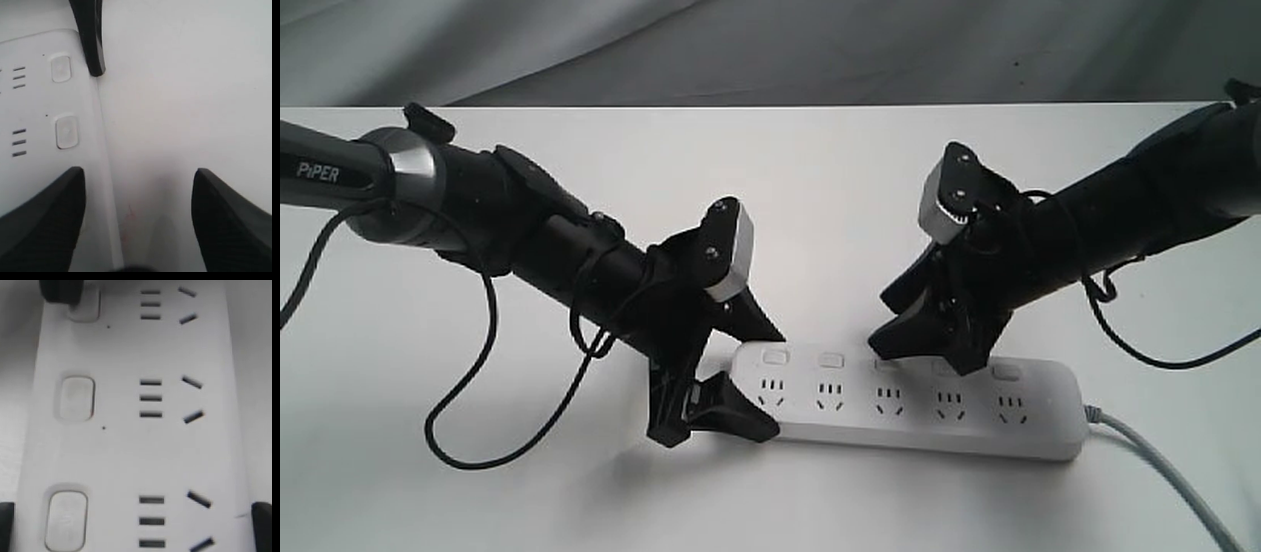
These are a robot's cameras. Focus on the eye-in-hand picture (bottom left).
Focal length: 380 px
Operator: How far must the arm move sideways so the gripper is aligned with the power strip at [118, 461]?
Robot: 0.006 m left
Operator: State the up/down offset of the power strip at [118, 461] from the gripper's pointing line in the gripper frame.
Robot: 0.025 m up
